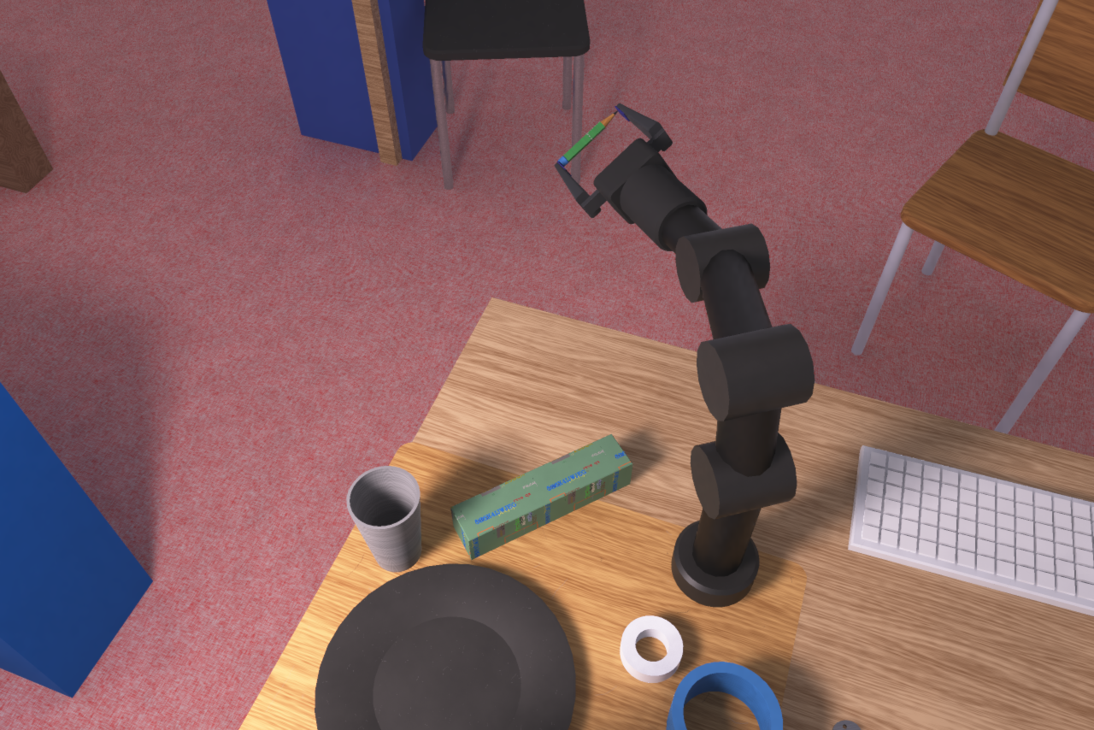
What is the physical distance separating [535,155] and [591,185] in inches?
8.70

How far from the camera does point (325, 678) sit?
0.833 metres

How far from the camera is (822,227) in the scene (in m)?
2.568

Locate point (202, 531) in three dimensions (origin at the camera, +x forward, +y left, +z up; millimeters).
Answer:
(1955, 750, -363)

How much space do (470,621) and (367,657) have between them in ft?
0.339

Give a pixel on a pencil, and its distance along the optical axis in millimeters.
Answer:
[585,140], 1040 millimeters

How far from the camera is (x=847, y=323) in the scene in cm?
233.6

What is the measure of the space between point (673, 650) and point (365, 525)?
0.313 metres

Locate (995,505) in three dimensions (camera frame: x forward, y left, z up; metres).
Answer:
(0.950, -0.475, -0.149)

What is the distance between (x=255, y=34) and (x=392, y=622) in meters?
2.894

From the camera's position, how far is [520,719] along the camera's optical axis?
818 mm

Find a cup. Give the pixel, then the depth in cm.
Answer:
(386, 507), 91.1 cm

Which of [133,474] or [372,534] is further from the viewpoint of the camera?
[133,474]

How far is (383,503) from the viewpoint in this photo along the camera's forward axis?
905 mm

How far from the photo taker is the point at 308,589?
1869 mm

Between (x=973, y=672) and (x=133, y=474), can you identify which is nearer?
(x=973, y=672)

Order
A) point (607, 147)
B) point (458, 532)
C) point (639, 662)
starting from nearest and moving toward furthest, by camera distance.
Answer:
point (639, 662)
point (458, 532)
point (607, 147)

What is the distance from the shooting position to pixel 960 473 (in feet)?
3.198

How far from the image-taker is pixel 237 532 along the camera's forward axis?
1.953 meters
